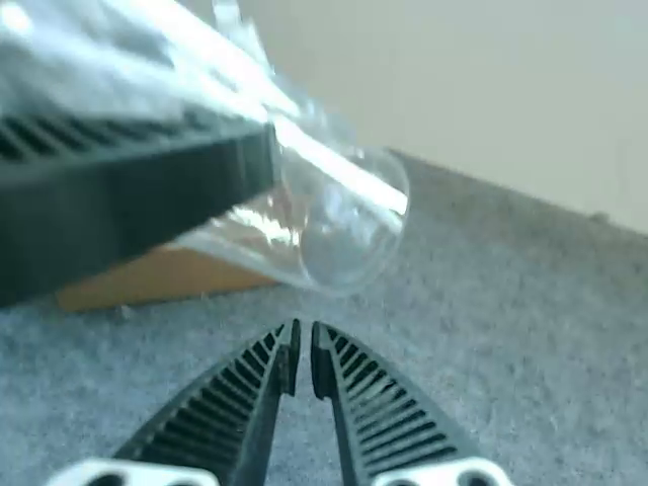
The distance between the lens and the point at (x=109, y=348) is 24.8 cm.
As for the point at (x=108, y=373) and the point at (x=328, y=54), the farther away is the point at (x=328, y=54).
Between the point at (x=469, y=21) and the point at (x=228, y=280), the more distant from the lens is the point at (x=469, y=21).
In the real scene, the point at (x=228, y=280) and the point at (x=109, y=348) are separated by 7.3 cm, point to point.
As for the point at (x=416, y=264) and the point at (x=97, y=318), the farther away is the point at (x=416, y=264).
In the real scene, the point at (x=328, y=54) and the point at (x=469, y=21) are separated by 14.3 cm, point to point.
